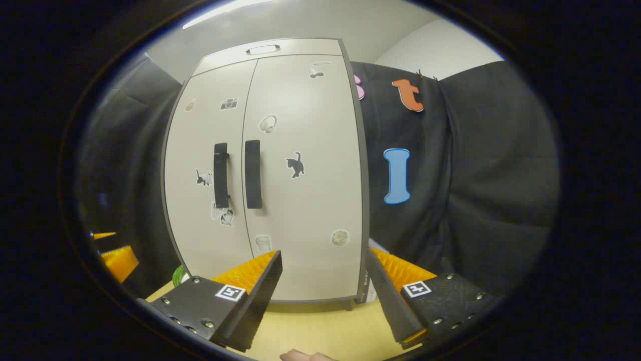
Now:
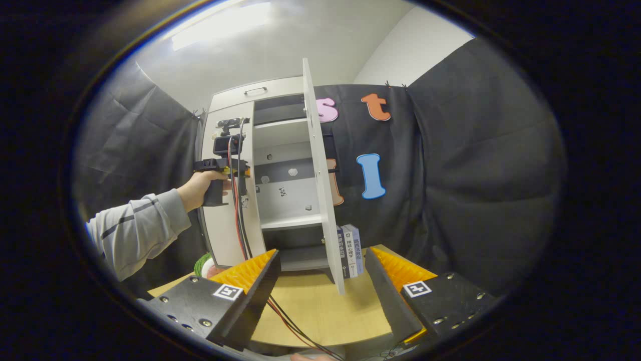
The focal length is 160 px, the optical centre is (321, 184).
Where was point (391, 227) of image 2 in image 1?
[409, 236]
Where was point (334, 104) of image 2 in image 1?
[359, 82]
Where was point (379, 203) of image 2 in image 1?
[401, 209]
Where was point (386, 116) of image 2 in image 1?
[419, 106]
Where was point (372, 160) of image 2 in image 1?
[401, 157]
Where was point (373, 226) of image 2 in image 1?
[389, 234]
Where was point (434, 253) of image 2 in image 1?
[443, 265]
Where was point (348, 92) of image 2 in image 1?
[377, 72]
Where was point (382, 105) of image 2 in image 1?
[415, 94]
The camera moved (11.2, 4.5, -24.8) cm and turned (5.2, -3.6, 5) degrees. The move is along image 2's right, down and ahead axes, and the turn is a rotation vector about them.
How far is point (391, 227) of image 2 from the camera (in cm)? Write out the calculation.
In image 1: (409, 236)
Lens distortion: too large to triangulate
Depth ≈ 98.4 cm
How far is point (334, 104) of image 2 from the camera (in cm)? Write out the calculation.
In image 1: (359, 82)
Lens distortion: too large to triangulate
Depth ≈ 100.7 cm
